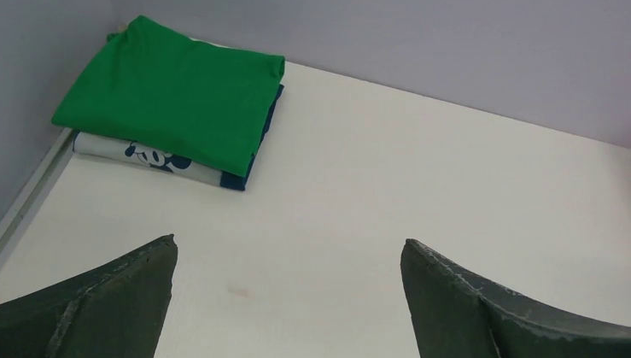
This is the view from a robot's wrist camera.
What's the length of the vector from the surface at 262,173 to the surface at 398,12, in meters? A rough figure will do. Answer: Close to 0.32 m.
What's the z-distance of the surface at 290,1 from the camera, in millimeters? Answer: Depth: 567 mm.
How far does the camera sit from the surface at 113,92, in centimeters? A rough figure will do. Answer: 45 cm from the camera.
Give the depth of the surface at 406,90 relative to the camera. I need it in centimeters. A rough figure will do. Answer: The surface at 406,90 sits about 68 cm away.
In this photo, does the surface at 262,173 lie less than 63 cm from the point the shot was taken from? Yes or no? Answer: yes
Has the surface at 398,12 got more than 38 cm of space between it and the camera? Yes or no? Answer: yes
